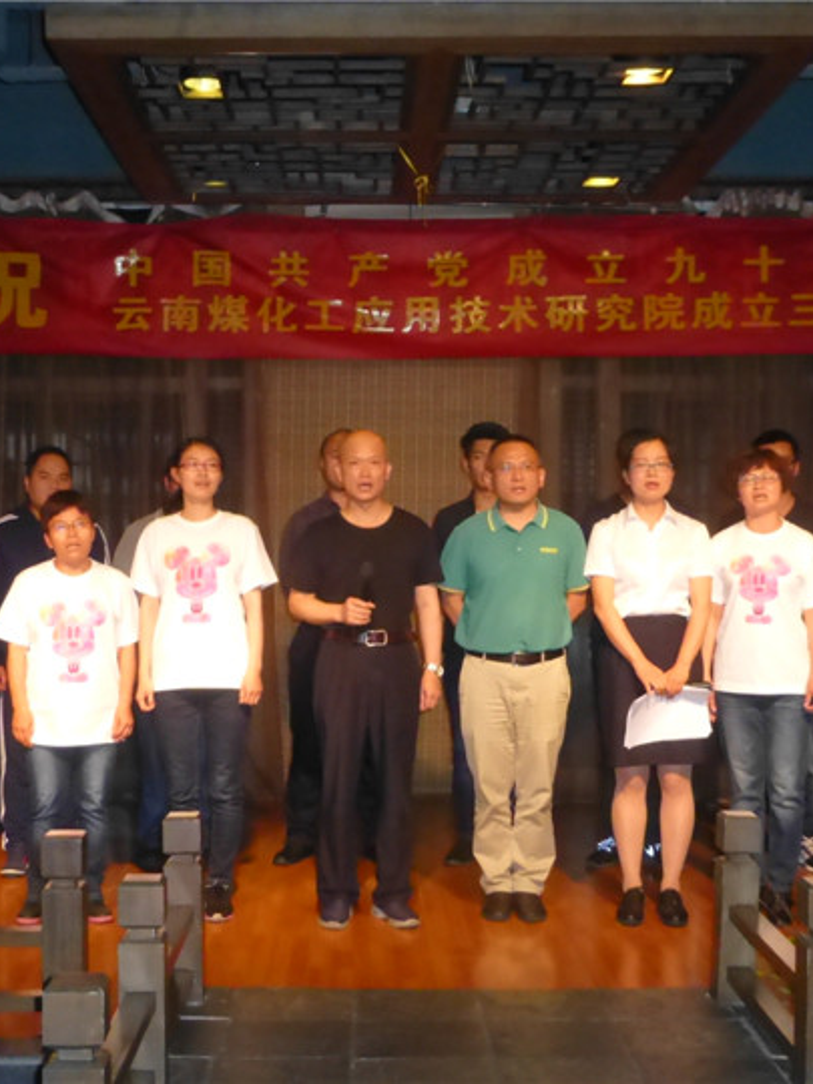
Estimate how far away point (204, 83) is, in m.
5.770
